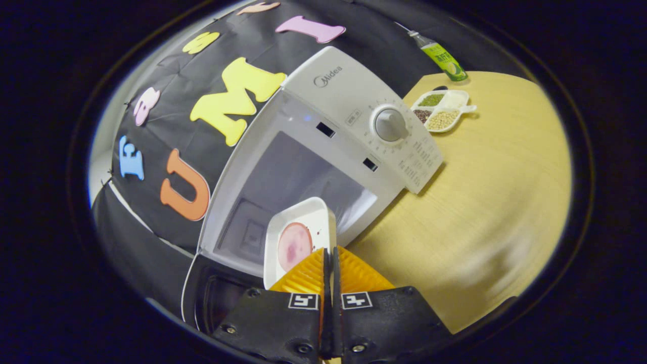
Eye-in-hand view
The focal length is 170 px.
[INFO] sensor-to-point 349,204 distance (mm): 298
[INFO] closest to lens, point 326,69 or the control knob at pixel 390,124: point 326,69
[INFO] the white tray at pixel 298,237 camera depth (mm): 210
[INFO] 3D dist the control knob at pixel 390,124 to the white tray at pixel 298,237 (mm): 197
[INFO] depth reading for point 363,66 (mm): 120
